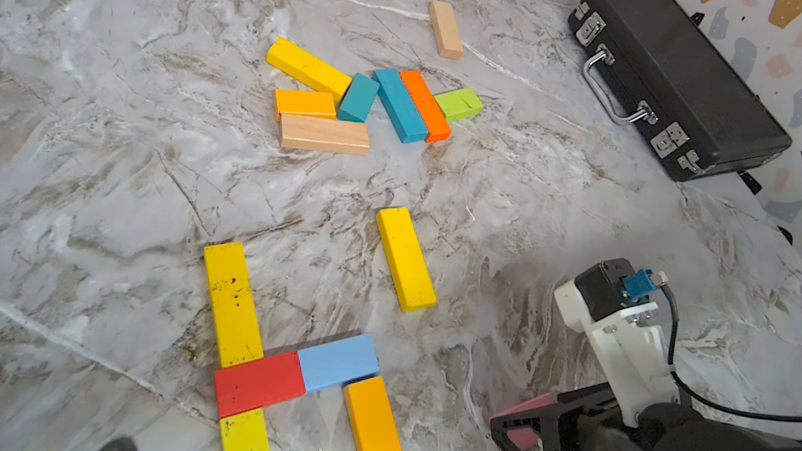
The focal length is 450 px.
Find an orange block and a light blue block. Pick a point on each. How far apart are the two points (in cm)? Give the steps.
Orange block: pixel (438, 128), depth ≈ 50.3 cm
Light blue block: pixel (339, 362), depth ≈ 34.5 cm
Offset in the image plane ≈ 21.4 cm
Depth offset = 50.3 − 34.5 = 15.8 cm
Straight-line distance = √(offset in the image plane² + depth offset²) = √(21.4² + 15.8²) = 26.6 cm
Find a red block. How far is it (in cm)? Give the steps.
Pixel: (253, 385)
Edge pixels: (216, 395), (302, 372)
Size in pixels = √((302 − 216)² + (395 − 372)²) = 89 px
Real size ≈ 6.0 cm
Depth = focal length × real size ÷ size in pixels = 450 × 6.0 ÷ 89 = 30.3 cm
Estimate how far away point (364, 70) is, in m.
0.53
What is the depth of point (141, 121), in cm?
41.0
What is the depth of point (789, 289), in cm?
57.9
